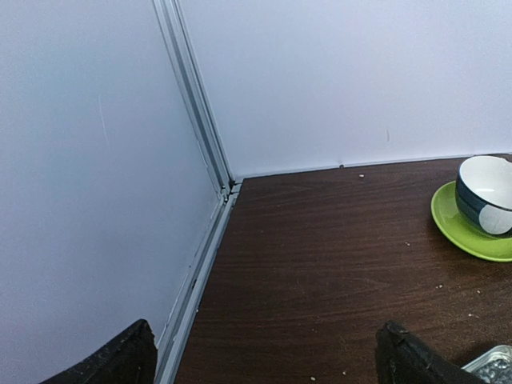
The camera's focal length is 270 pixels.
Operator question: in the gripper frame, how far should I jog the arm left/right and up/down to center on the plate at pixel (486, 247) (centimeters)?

Right: 24.7 centimeters, down: 5.5 centimeters.

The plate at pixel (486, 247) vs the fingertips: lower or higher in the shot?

Higher.

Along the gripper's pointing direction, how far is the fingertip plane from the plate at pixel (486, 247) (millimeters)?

About 124 millimeters.

